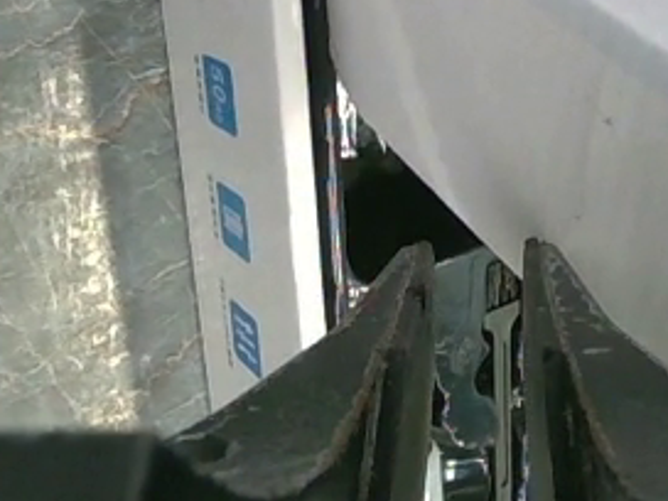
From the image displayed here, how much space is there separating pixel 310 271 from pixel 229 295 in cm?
3.6

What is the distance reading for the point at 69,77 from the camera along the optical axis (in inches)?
8.73

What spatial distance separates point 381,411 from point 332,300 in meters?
0.126

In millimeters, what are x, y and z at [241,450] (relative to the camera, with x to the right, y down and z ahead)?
(-7, 15, 77)

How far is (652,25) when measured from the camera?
124 millimetres

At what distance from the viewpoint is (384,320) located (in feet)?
0.360

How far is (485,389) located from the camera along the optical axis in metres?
0.243

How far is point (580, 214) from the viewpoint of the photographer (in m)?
0.145

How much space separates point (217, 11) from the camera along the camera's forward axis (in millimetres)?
200

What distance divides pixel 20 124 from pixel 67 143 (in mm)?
11

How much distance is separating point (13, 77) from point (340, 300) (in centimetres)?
8.5

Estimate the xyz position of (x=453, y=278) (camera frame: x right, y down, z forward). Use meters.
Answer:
(0.027, 0.006, 0.221)

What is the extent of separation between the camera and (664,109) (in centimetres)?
12.2

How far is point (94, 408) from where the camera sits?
9.97 inches

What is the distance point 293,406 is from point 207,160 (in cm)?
14.4

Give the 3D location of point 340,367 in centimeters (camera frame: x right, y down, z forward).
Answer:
(0.1, 1.1, 9.7)

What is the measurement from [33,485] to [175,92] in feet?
0.658

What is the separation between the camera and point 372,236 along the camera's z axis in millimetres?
214
